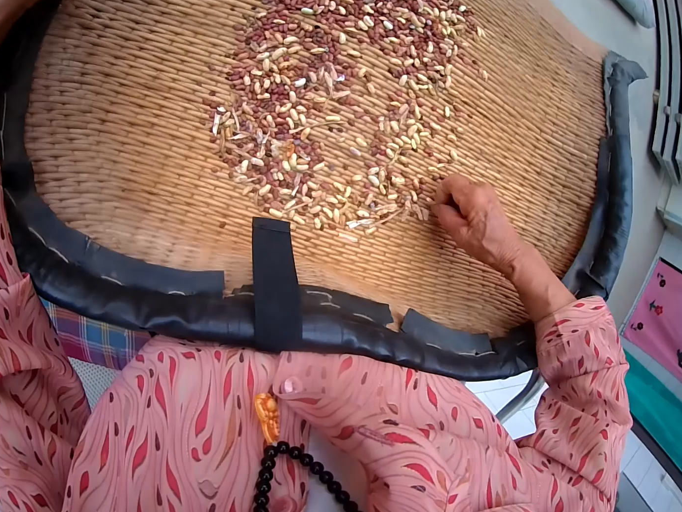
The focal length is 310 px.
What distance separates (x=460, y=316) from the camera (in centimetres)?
35.1

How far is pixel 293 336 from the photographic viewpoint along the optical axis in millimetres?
196

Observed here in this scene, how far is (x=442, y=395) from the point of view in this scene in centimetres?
18.6

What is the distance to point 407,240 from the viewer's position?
363mm

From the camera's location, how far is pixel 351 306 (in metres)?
0.24

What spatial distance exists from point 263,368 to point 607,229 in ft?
1.37

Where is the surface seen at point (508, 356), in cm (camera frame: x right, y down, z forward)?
(17.5, 10.5, 27.3)

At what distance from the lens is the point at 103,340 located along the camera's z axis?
1.357 feet

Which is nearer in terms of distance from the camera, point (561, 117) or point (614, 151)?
point (614, 151)

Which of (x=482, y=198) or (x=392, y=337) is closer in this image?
(x=392, y=337)

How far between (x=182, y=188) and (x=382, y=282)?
0.25 m

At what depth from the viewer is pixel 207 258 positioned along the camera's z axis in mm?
258

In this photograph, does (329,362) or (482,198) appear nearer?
(329,362)

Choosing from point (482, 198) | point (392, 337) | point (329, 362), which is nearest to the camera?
point (329, 362)

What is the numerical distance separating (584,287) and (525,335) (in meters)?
0.10

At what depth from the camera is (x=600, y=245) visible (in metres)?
0.28

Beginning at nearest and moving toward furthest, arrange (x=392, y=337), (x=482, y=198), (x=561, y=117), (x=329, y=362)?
(x=329, y=362), (x=392, y=337), (x=482, y=198), (x=561, y=117)

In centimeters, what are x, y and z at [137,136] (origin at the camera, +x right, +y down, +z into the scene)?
(-19.1, -11.3, 22.2)

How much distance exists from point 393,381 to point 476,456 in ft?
0.24

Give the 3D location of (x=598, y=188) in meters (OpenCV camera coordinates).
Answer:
(0.348, -0.098, 0.296)

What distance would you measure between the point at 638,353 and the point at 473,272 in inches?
95.55

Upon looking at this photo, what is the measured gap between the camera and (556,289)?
24.5 centimetres

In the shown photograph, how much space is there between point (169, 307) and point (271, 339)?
7.1 centimetres
